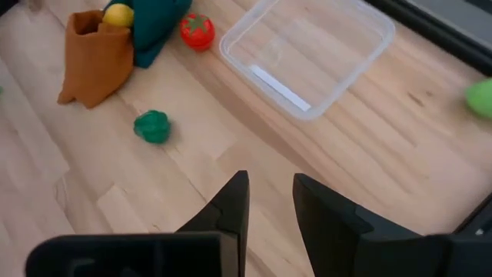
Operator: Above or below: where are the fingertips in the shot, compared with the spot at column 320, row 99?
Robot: Below
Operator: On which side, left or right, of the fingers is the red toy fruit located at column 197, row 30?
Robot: Left
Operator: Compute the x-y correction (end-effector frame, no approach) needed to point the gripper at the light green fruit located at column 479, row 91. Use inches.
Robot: Right: 10.8 inches, up: 0.2 inches
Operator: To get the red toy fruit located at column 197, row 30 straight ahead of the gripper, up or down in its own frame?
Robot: Up
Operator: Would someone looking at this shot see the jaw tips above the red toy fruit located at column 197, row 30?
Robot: No
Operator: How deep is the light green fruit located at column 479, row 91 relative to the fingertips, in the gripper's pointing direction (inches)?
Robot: About 8.3 inches
